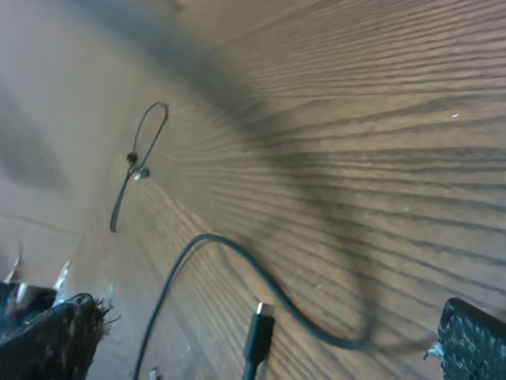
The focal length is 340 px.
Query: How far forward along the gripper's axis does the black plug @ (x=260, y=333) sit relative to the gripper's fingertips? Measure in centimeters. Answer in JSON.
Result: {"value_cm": 6.7}
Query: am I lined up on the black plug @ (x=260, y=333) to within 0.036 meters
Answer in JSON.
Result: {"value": false}
